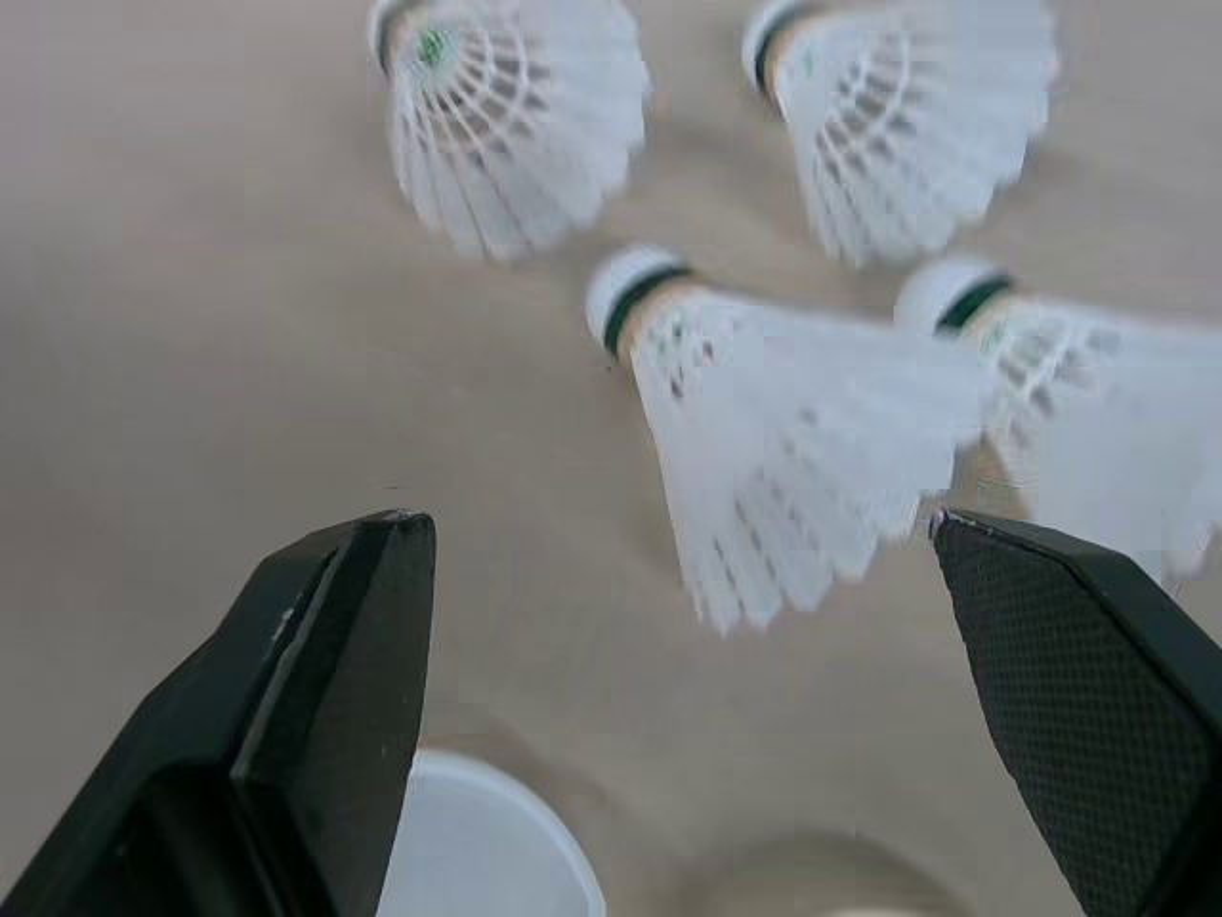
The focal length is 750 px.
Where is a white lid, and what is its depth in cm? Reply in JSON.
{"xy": [948, 277], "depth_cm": 17.1}
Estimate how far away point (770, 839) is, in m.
0.123
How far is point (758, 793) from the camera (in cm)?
12.6
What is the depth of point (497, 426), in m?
0.159
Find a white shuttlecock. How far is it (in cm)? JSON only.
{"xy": [516, 128], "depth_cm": 18.8}
